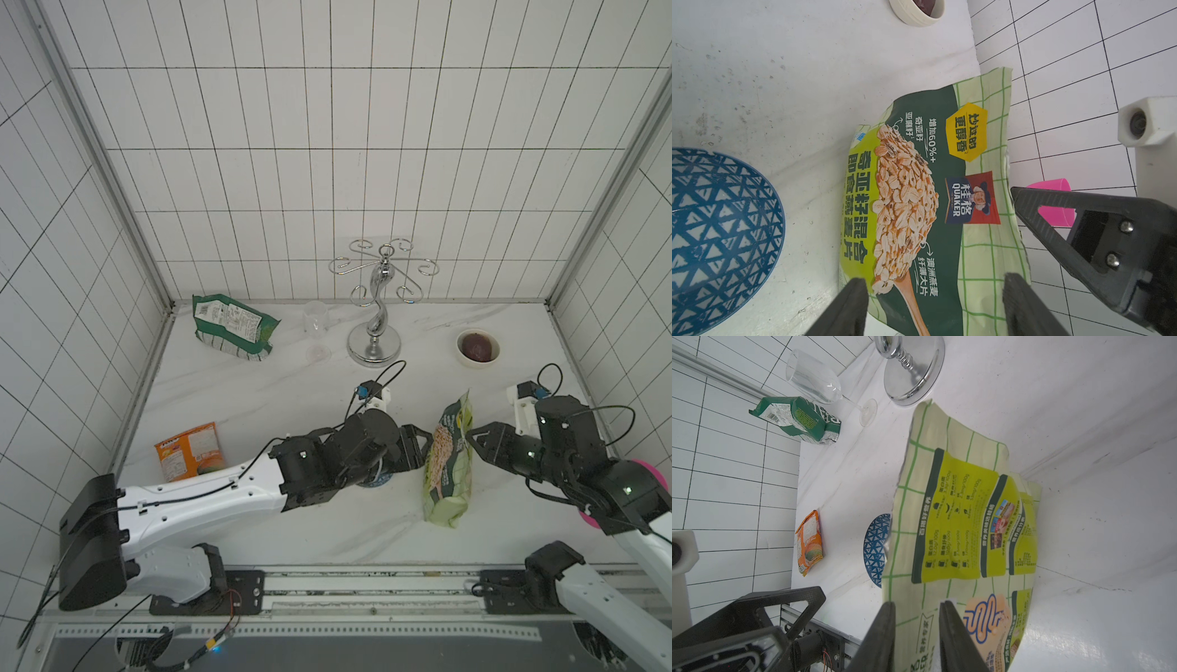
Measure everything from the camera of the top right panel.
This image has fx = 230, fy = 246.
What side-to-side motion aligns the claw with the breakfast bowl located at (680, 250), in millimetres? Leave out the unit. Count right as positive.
-190
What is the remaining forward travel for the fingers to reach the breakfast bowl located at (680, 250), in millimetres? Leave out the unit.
64
